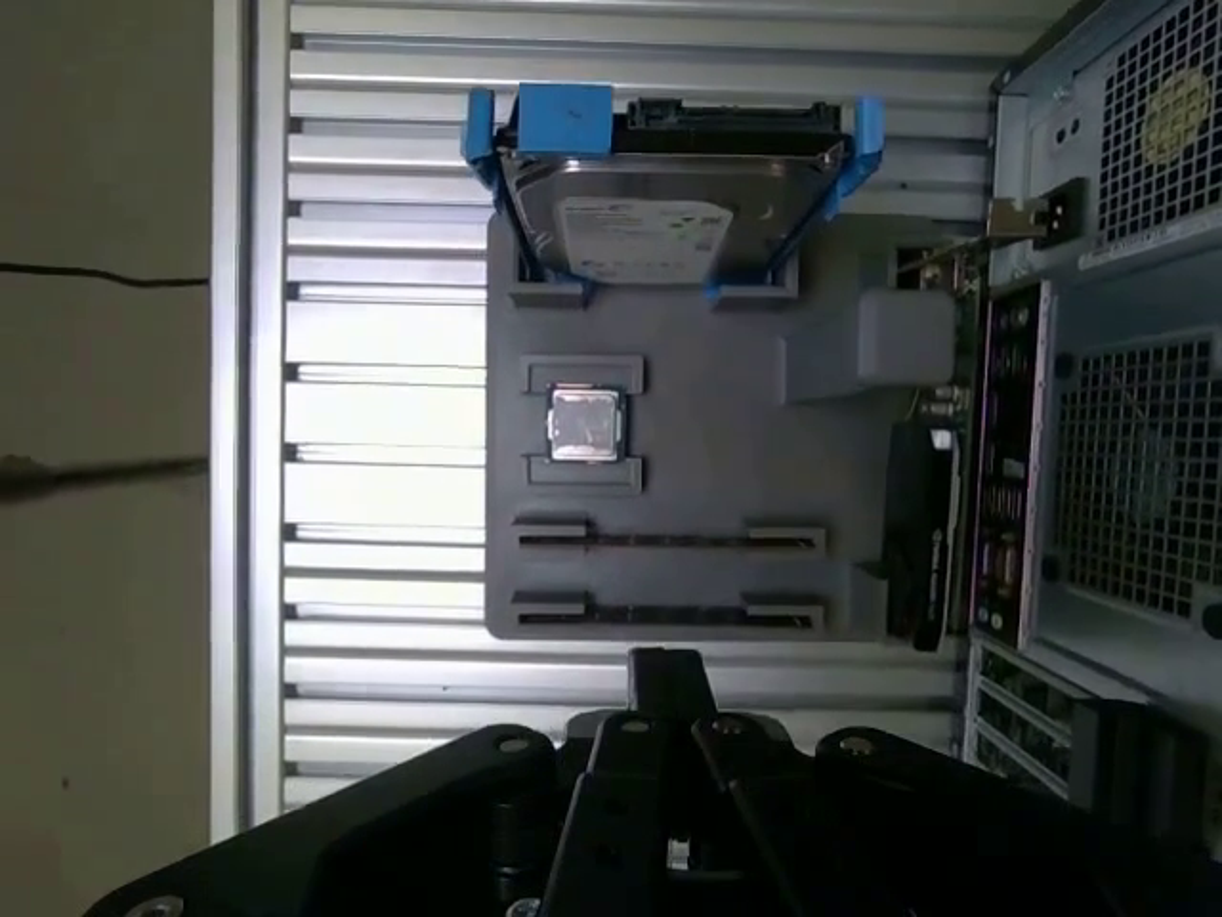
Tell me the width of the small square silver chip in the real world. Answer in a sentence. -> To fit around the small square silver chip, the fingers should spread 0.035 m.
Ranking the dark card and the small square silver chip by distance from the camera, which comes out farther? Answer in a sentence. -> Between the dark card and the small square silver chip, the object deeper in the scene is the small square silver chip.
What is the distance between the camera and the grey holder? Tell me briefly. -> The grey holder is at a depth of 0.361 m.
